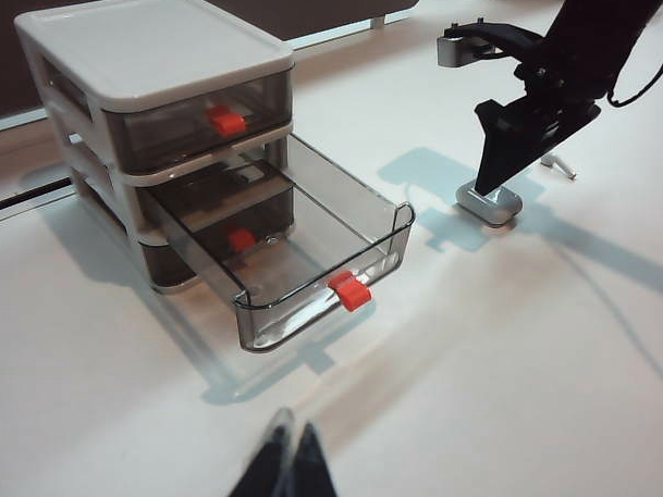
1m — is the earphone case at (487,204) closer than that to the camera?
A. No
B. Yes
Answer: B
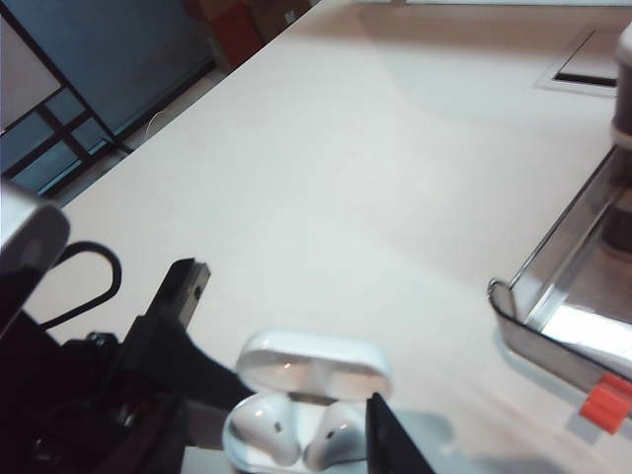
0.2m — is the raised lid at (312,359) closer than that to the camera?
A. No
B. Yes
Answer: B
